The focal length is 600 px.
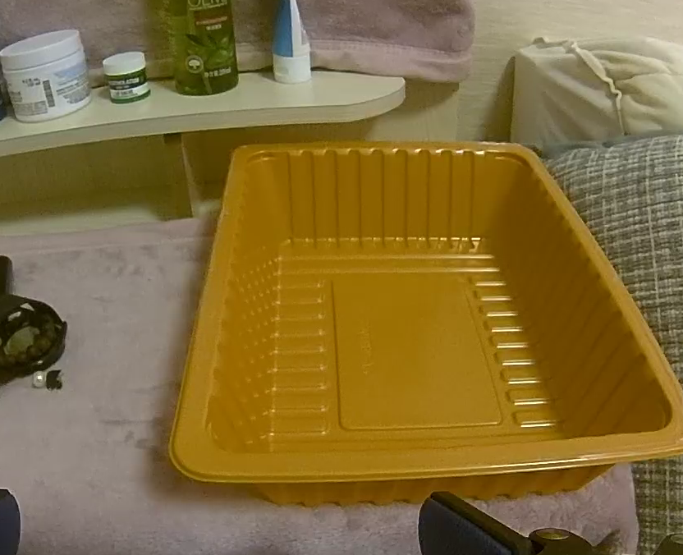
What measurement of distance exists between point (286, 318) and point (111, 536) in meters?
0.166

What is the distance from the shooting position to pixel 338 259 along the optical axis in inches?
16.02

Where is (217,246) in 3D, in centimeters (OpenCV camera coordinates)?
(-6.3, -1.6, 30.8)

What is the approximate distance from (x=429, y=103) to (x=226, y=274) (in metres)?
0.285

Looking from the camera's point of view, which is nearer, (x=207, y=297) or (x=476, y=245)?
(x=207, y=297)

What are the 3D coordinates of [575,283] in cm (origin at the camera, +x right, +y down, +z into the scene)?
(12.8, 0.1, 31.3)

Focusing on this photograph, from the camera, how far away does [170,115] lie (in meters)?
0.390

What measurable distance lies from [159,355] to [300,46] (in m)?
0.236

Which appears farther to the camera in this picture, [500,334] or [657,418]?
[500,334]

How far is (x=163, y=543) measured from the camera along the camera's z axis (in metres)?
0.237

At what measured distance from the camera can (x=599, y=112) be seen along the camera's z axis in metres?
0.427

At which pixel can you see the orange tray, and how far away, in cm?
[624,446], 20.9 cm

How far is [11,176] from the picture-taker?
484 mm

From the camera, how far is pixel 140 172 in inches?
19.61

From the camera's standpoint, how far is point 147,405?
0.300 meters

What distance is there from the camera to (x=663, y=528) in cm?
26.2

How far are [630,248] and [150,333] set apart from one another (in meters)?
0.291

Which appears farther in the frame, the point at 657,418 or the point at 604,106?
the point at 604,106
